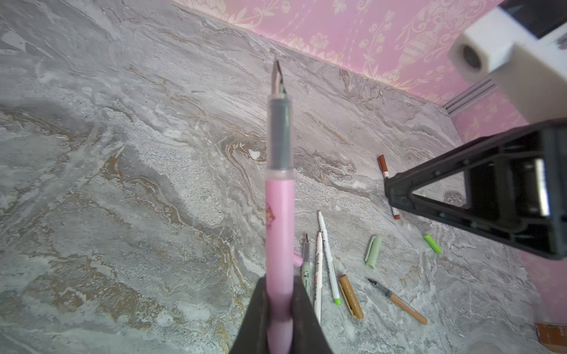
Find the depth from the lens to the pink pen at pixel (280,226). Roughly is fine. About 77 mm.
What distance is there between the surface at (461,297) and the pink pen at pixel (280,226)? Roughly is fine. About 518 mm.
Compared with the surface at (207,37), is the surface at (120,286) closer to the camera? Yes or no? Yes.
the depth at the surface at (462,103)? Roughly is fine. About 721 mm.
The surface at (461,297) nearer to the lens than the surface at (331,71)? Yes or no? Yes.
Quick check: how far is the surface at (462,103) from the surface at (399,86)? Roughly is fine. About 259 mm.
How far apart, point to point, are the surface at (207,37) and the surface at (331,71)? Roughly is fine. About 321 mm.
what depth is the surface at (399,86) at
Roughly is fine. About 683 mm.
